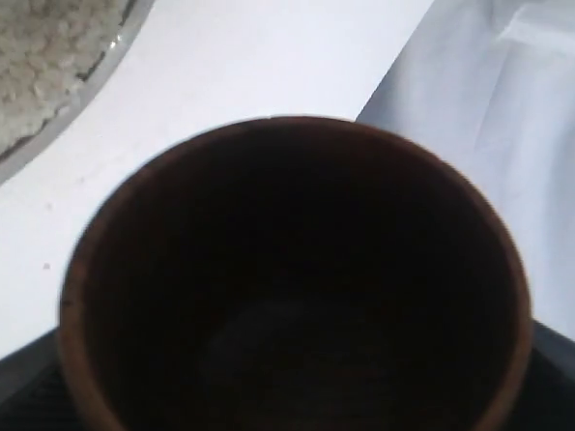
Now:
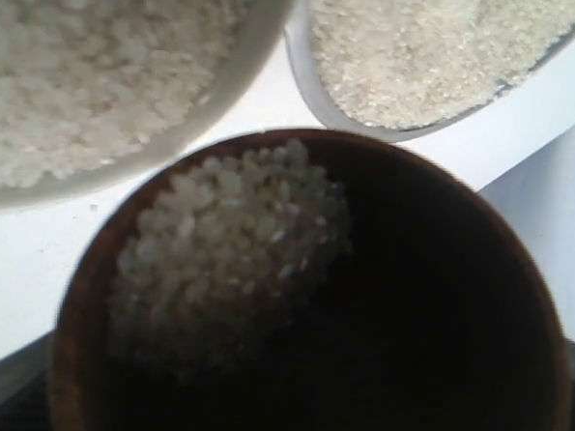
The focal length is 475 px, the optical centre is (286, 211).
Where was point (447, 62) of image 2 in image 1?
out of view
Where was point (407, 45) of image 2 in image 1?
out of view
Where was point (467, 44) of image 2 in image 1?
out of view
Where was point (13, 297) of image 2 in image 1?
out of view
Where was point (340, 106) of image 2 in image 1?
out of view
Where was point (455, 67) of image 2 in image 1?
out of view
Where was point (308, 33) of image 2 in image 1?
out of view
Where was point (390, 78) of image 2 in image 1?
out of view
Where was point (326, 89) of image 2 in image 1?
out of view
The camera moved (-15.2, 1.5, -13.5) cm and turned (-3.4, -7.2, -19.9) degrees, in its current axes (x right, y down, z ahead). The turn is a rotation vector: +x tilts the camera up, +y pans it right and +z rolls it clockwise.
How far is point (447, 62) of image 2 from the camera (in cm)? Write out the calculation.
Match in image 1: out of view, so can't triangulate
Depth ≈ 22.1 cm
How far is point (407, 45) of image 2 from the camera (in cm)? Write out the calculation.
Match in image 1: out of view, so can't triangulate
Depth ≈ 19.6 cm
